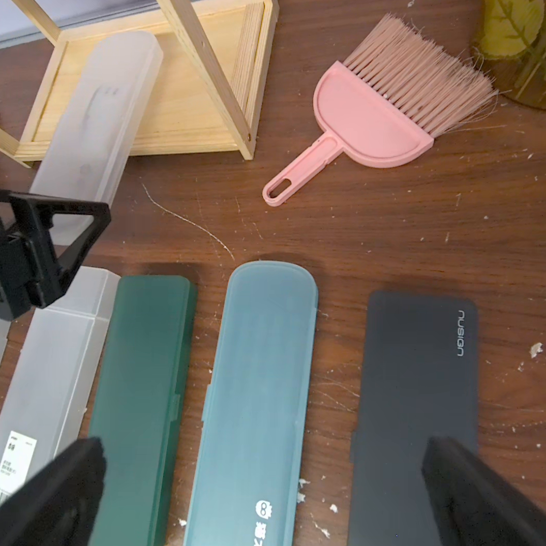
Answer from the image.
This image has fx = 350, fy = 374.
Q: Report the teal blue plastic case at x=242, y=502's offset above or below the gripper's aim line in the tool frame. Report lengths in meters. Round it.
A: 0.16 meters down
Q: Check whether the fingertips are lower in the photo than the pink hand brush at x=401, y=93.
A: yep
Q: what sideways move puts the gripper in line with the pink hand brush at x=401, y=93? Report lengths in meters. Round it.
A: 0.14 meters to the right
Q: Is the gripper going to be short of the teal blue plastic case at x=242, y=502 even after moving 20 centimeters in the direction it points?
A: nope
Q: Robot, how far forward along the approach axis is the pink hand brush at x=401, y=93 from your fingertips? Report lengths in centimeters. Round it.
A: approx. 28 centimeters
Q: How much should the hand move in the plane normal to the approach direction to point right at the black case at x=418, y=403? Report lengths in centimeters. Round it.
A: 11 centimeters to the right, then 9 centimeters down
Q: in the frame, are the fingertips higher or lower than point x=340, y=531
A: higher
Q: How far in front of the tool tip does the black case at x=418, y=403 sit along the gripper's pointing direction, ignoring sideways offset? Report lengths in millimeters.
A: approx. 99 millimeters
